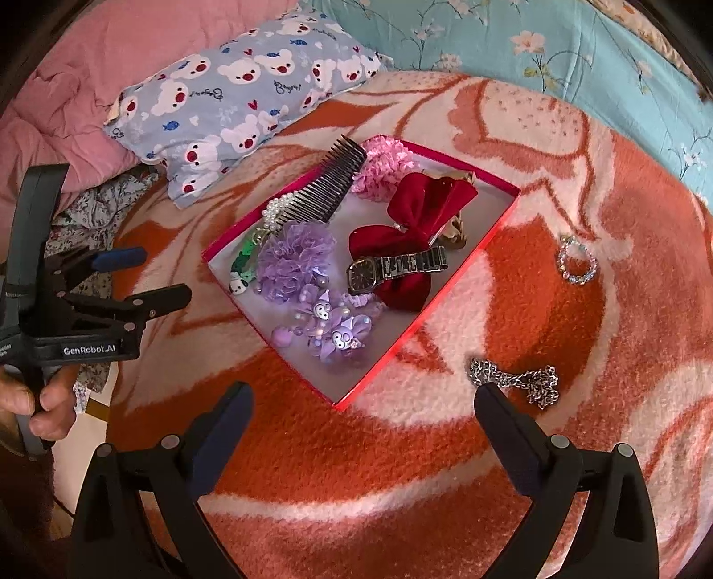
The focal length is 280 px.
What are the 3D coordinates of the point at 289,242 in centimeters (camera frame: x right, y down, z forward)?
(-6.3, -5.5, 23.0)

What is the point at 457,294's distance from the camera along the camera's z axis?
22.5 centimetres

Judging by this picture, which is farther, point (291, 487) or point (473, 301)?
point (473, 301)

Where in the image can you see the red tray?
(401, 336)

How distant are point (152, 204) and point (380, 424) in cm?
55.1

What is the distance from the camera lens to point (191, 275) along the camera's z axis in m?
0.26

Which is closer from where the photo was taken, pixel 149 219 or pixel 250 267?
pixel 250 267

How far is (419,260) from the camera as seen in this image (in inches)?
7.94

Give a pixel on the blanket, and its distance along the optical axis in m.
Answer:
[401,468], 0.162 m

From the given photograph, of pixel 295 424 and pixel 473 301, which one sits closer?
pixel 295 424

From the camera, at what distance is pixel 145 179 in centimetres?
46.7

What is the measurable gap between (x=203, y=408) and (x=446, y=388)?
0.18m

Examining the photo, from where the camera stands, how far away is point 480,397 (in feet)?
0.33

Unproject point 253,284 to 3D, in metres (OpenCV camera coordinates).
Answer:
(-0.102, -0.020, 0.244)

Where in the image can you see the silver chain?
[517,381]

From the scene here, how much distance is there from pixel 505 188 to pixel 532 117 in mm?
230

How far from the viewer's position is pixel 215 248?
25.7 centimetres

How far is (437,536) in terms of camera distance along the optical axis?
0.416ft

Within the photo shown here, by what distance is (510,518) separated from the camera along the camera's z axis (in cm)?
11.9

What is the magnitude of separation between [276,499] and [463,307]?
210mm
